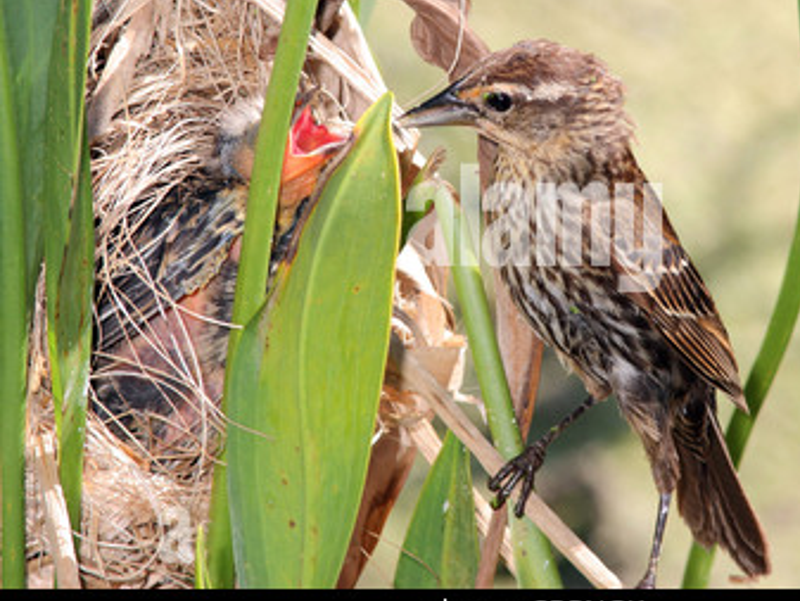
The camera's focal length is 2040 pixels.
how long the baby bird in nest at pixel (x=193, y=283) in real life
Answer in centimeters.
10.3
